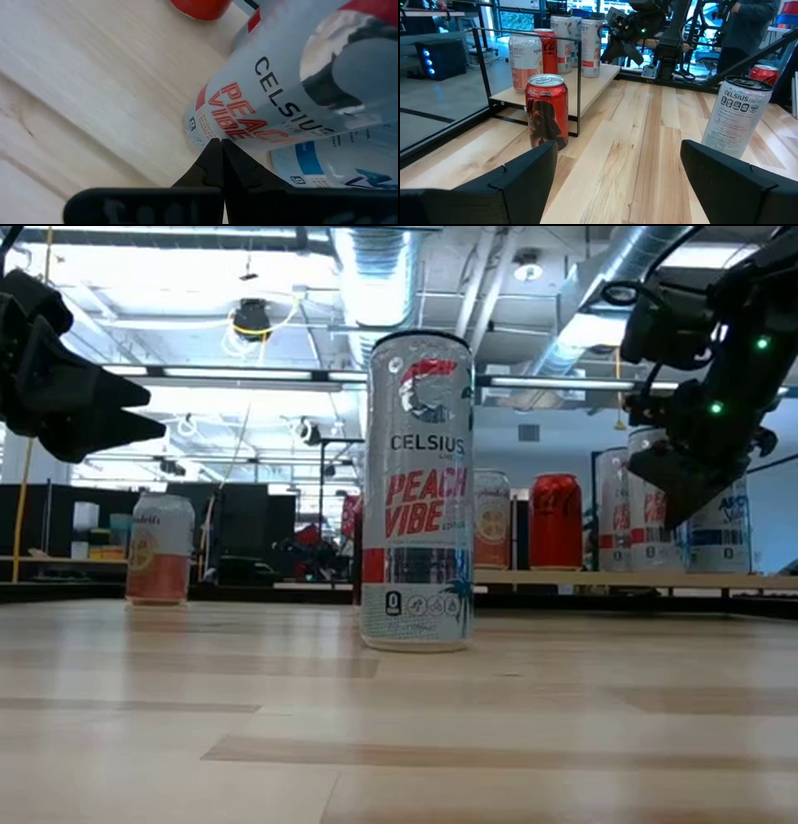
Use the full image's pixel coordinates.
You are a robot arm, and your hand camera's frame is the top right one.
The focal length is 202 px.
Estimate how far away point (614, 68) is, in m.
0.697
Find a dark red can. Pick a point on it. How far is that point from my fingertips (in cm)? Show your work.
Where the fingertips would meet: at (619, 148), depth ≈ 11.0 cm
Dark red can: at (547, 111), depth ≈ 29.1 cm
Forward = object depth − fingertip depth = 29.1 − 11.0 = 18.1 cm
Right of the fingertips ≈ -8.7 cm
Down from the fingertips ≈ -2.1 cm
Total distance = √(forward² + right² + down²) = √(18.1² + (-8.7)² + (-2.1)²) = 20.2 cm
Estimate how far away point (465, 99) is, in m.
2.337
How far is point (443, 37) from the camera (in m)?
2.949
